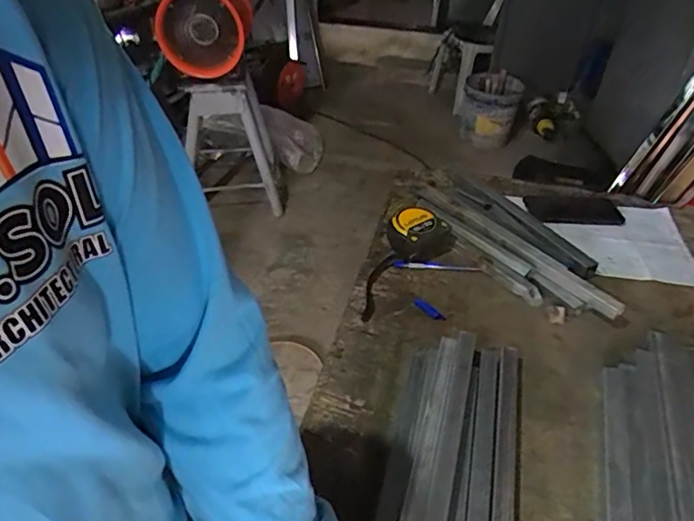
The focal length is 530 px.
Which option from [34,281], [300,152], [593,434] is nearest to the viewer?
[34,281]

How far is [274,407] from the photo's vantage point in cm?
36.1

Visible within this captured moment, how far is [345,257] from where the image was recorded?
197.3cm

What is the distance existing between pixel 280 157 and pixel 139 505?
7.486ft

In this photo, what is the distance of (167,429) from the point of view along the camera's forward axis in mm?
348

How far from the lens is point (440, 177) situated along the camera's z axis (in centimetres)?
102.3

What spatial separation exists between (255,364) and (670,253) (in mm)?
810

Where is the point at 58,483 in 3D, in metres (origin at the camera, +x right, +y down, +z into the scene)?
(-0.127, 0.099, 0.235)

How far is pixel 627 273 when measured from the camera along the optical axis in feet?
2.82

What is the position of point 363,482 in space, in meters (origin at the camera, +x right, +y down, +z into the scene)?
(0.017, 0.229, 0.552)

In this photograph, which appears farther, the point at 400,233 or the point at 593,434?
the point at 400,233

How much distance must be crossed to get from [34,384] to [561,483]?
519 millimetres

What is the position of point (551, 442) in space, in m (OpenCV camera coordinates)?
(0.228, 0.204, 0.595)

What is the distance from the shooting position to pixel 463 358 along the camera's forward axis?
2.065 ft

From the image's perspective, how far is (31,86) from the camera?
20.8 cm

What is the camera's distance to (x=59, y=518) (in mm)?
235

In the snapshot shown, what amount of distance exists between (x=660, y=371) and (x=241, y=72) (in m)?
1.82

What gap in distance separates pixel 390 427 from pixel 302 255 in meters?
1.54

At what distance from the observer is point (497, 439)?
57.4 cm

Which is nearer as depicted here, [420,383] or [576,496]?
[576,496]

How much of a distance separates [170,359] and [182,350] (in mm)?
10

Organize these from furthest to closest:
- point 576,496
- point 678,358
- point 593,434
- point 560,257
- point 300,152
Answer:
1. point 300,152
2. point 560,257
3. point 678,358
4. point 593,434
5. point 576,496

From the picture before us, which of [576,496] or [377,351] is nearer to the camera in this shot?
[576,496]
